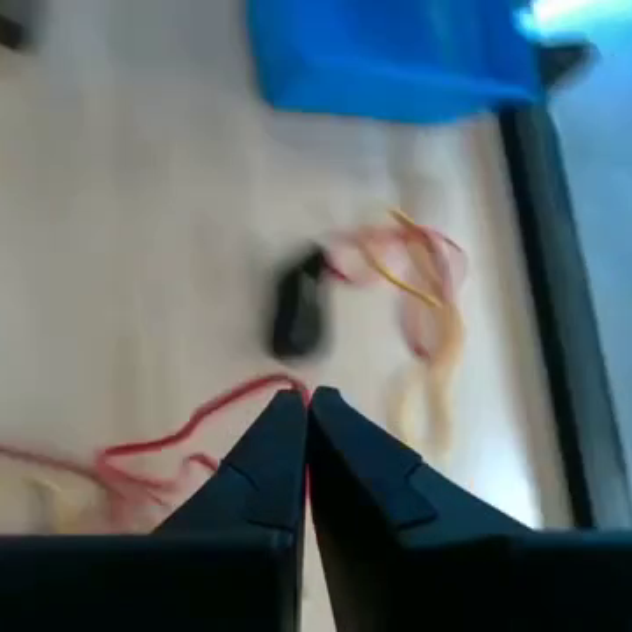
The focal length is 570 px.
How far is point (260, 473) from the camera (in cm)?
6.9
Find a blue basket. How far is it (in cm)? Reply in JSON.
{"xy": [383, 81], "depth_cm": 27.5}
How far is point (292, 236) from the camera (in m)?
0.288
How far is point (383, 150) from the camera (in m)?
0.327
